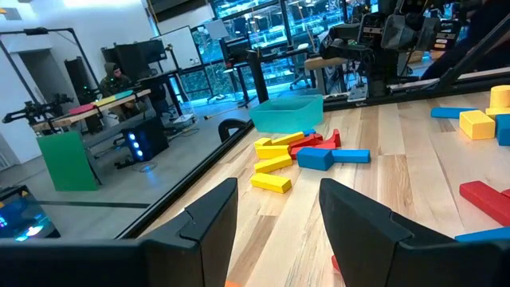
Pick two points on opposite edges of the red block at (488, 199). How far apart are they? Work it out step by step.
True span ≈ 2.9 cm
Edges: (481, 210), (495, 190)
Span in the image = √((495 − 481)² + (210 − 190)²) = 24 px
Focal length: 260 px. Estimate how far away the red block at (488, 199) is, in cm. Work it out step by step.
Depth = focal length × true span / span in the image = 260 × 2.9 / 24 = 31.4 cm
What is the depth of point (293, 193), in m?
0.427
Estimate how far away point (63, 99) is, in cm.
324.3
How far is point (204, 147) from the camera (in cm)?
333.7
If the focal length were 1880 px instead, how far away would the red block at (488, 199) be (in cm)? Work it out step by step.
Depth = focal length × true span / span in the image = 1880 × 2.9 / 24 = 227.2 cm
